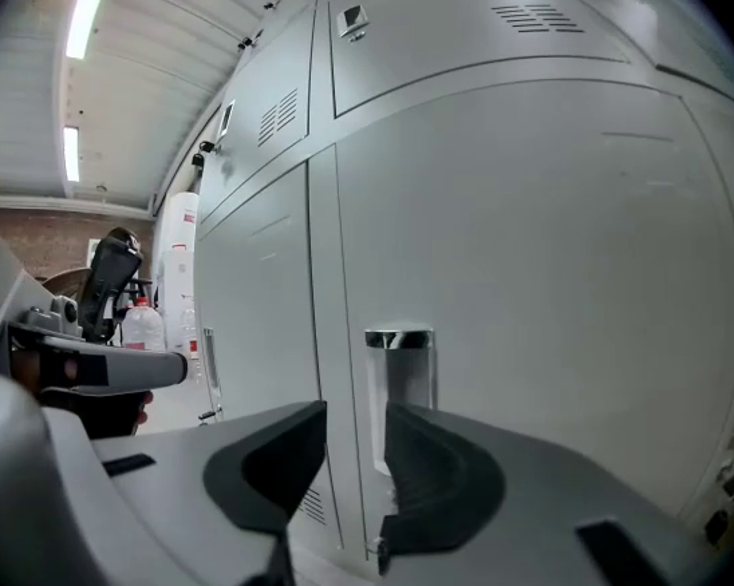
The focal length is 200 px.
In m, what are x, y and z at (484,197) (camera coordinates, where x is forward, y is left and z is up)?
(0.096, -0.062, 0.051)

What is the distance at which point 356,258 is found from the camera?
0.131 metres

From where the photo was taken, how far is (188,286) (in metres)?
1.083

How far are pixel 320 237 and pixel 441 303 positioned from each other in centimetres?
9.6

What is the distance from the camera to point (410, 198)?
0.115m

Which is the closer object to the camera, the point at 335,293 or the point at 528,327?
the point at 528,327

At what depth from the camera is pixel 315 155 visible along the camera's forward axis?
6.02 inches

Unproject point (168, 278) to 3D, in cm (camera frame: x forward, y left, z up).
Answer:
(97.8, 129.2, 11.4)

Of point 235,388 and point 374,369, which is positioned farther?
point 235,388

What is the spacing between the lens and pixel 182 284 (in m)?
1.053

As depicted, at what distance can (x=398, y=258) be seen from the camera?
0.387ft

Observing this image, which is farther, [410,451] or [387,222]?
[387,222]

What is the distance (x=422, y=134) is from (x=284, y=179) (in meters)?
0.127

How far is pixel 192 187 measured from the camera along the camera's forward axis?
95.70 inches

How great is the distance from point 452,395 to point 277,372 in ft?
0.481

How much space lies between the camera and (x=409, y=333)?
0.111m

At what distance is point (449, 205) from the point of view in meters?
0.105

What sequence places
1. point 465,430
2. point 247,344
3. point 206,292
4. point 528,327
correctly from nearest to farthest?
point 465,430
point 528,327
point 247,344
point 206,292

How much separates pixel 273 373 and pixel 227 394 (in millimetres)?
133

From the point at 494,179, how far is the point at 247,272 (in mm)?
222

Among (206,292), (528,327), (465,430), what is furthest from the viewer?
(206,292)

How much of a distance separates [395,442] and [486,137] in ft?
0.564

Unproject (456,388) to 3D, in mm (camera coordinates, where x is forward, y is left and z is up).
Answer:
(99, -49, -51)
